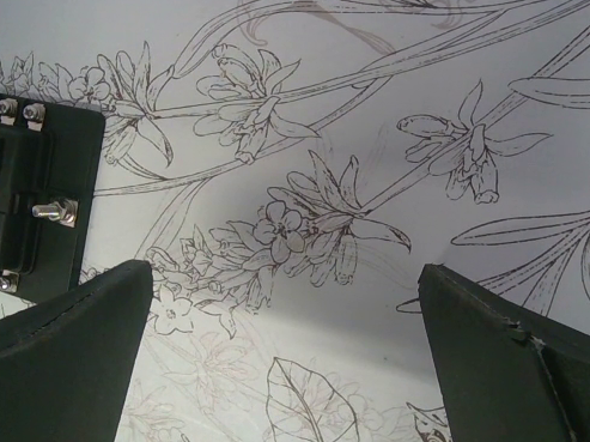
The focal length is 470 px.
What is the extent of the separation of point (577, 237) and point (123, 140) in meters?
0.17

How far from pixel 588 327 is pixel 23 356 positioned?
15.4 cm

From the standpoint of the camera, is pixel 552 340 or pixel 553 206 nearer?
pixel 552 340

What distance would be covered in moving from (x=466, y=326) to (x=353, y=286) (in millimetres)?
57

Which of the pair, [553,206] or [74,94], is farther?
[74,94]

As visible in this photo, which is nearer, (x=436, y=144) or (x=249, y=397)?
(x=436, y=144)

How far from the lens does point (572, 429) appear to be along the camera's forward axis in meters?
0.07

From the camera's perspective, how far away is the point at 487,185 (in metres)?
0.15

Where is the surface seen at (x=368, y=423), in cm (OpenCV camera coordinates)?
(2.6, 7.2, 16.7)

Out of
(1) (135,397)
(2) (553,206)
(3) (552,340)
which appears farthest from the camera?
(1) (135,397)

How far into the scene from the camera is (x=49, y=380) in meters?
0.08

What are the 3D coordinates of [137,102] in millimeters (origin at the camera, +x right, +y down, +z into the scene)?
(-64, -48, 190)

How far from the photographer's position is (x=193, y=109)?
7.19 inches

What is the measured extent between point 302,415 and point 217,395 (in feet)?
0.11

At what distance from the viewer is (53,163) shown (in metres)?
0.20

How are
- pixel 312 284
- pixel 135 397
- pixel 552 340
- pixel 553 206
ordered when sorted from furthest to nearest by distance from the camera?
pixel 135 397 > pixel 312 284 > pixel 553 206 > pixel 552 340

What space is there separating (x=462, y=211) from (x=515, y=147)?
26 millimetres

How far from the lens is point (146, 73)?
18.8cm

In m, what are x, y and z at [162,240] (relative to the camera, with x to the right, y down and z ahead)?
(-0.053, 0.008, 0.188)

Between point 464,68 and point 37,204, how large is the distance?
6.86 inches

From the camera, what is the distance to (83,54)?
0.20m

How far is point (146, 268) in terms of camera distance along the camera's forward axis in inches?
5.70

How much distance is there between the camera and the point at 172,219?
18.6 cm
